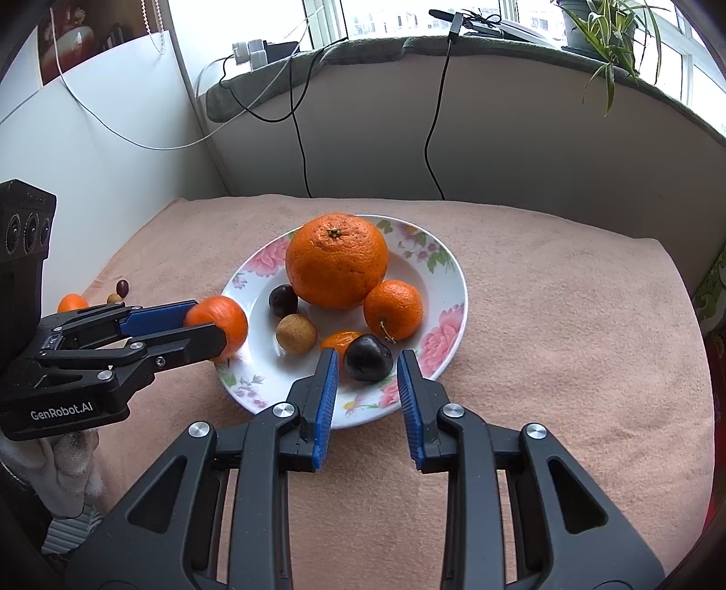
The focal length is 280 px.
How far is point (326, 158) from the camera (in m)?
0.43
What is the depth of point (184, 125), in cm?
42.9
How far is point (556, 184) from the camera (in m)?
0.33
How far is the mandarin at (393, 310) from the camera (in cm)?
16.7
